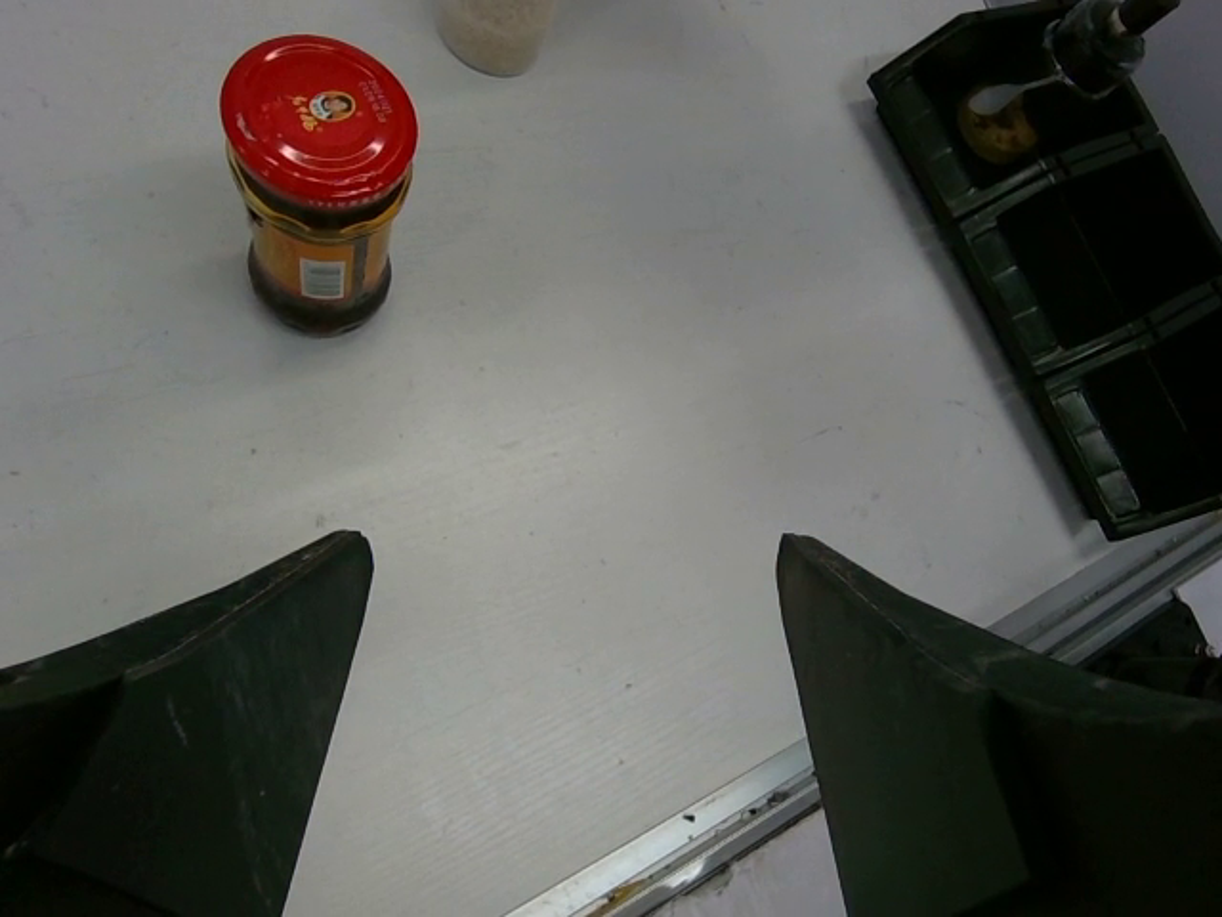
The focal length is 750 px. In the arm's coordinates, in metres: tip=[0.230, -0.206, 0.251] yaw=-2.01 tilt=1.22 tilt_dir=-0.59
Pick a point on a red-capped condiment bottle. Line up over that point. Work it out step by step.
Red-capped condiment bottle: at (319, 123)
Where the gripper would land: (406, 636)
Offset right in the picture ~ -0.062 m
Offset up in the picture ~ 0.162 m
Picture right, in the arm's axes = (cos(yaw), sin(yaw)) = (cos(-2.01), sin(-2.01)) = (-0.425, -0.905)
Picture up, in the arm's axes = (-sin(yaw), cos(yaw)) = (0.905, -0.425)
Move = offset right * picture right + offset up * picture up = -0.062 * (-0.425, -0.905) + 0.162 * (0.905, -0.425) = (0.173, -0.013) m
Target = tip + move = (0.230, -0.206) + (0.173, -0.013) = (0.403, -0.219) m
Length of the move = sqrt(0.173**2 + (-0.013)**2) = 0.173 m
Lined up before the move (within 0.02 m)? 0.173 >= 0.02, so no
